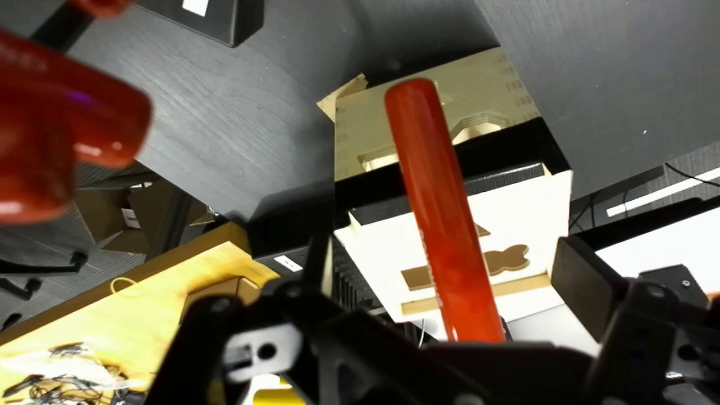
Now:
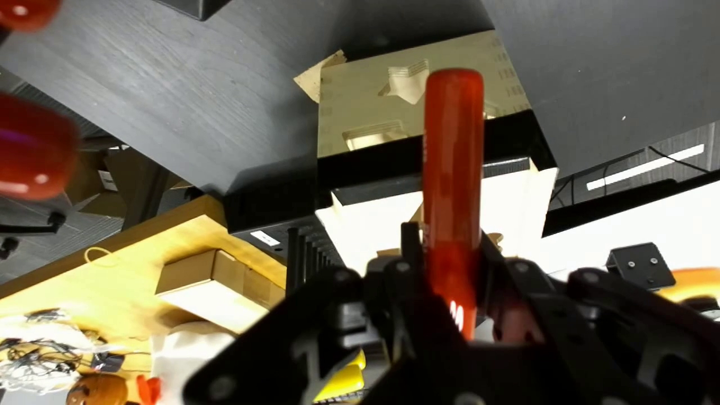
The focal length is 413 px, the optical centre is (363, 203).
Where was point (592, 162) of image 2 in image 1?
[613, 179]
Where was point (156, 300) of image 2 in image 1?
hidden
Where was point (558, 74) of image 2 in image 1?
[576, 90]
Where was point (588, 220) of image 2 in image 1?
[613, 242]
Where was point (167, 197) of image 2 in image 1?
[187, 234]
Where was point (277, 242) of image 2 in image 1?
[299, 267]
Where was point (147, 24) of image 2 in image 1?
[179, 56]
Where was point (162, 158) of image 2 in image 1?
[188, 186]
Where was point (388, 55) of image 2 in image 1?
[408, 77]
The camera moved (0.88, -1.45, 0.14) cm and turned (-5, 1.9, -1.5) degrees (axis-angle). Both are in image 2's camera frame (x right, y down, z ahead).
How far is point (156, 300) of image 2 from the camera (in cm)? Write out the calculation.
In image 1: hidden, so can't triangulate
Estimated depth ≈ 61.3 cm
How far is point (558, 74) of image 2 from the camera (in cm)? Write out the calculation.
In image 1: (576, 90)
Lens distortion: small
With the camera's turn undone = (576, 90) rotated by (5, -1.9, 1.5) degrees = (568, 58)
Shift in y = 58 - 74 = -16 px
Pixels from centre = 58 - 203 = -145 px
Depth = (focal length * move down - pixels from centre * move ahead) / shift = (413 * (-1.45) - (-145) * 0.14) / (-16) = (-598.85 - (-20.3)) / (-16) = -578.55 / (-16) = 36.2 cm
